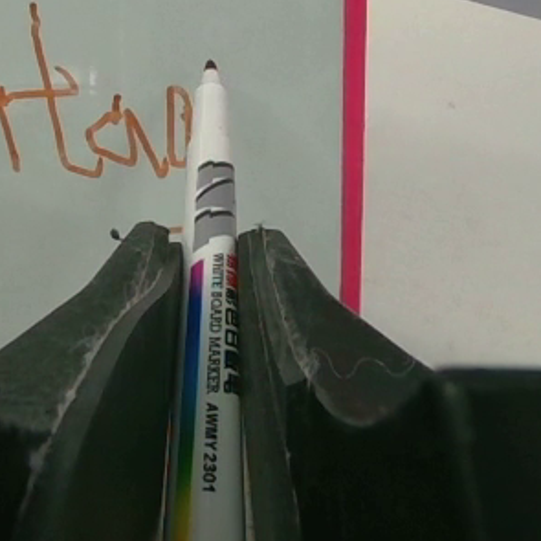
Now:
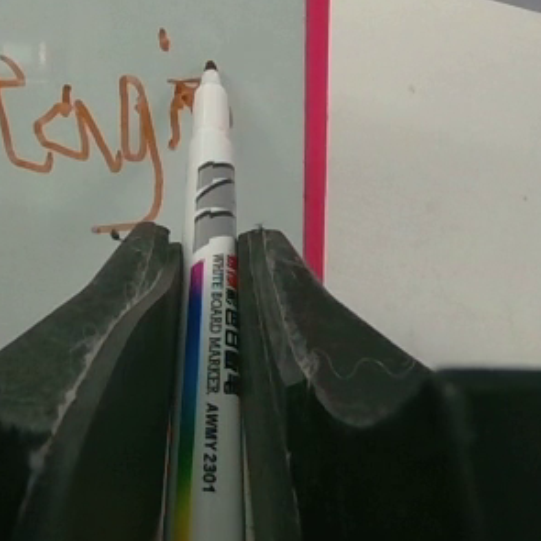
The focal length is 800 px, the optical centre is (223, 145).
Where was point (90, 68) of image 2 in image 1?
[139, 79]
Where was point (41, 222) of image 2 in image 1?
[91, 225]
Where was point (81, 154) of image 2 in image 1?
[129, 160]
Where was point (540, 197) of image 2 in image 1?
out of view
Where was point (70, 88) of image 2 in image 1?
[120, 98]
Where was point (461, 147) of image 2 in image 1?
[500, 162]
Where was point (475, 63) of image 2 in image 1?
[515, 79]
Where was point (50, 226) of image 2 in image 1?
[99, 228]
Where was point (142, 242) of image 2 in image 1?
on the gripper
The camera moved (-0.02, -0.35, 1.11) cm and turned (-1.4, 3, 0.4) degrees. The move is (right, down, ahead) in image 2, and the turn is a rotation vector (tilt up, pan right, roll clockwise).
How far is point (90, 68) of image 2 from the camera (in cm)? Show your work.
In image 1: (139, 79)
Lens distortion: small
Corrected for the turn = (139, 79) rotated by (1.4, -3, -0.4) degrees = (96, 59)
Shift in y = 59 - 68 = -9 px, too small to triangulate
Depth by eye ~ 20.8 cm
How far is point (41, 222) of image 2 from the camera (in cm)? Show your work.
In image 1: (91, 225)
Lens distortion: small
Corrected for the turn = (91, 225) rotated by (1.4, -3, -0.4) degrees = (48, 207)
Shift in y = 207 - 222 = -15 px
Pixels from centre = 207 - 145 = 62 px
Depth = (focal length * move down - pixels from centre * move ahead) / shift = (800 * (-0.35) - 62 * 1.11) / (-15) = (-280 - 68.82) / (-15) = -348.82 / (-15) = 23.3 cm
